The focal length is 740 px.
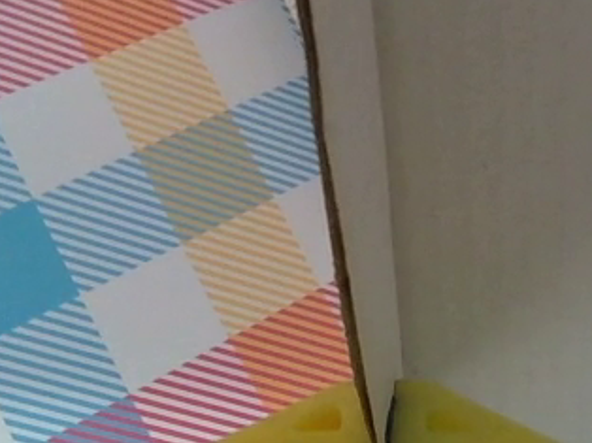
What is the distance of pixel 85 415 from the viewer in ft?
2.009

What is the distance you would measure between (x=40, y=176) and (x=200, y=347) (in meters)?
0.191

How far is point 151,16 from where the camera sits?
0.650m

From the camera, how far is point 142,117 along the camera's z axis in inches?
25.22

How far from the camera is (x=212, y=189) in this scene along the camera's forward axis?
0.645 meters

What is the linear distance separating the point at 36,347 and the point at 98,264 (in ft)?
0.253

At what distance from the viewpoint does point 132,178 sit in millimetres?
635

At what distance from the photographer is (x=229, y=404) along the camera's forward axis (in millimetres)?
630

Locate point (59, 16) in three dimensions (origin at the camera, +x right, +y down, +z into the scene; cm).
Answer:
(-20.1, -17.6, 63.7)

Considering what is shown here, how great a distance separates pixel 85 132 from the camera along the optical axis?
632 mm

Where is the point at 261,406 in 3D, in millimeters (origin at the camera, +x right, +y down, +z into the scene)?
(-27, 150, 634)

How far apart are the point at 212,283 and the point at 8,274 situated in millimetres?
158

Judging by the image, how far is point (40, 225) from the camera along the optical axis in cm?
61.9

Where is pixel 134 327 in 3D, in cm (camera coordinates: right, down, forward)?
(-12.8, 8.3, 62.4)

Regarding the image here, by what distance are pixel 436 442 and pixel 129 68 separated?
608 millimetres

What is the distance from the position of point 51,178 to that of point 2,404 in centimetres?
17.7

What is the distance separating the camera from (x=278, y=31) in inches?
26.30

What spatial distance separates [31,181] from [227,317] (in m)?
0.194
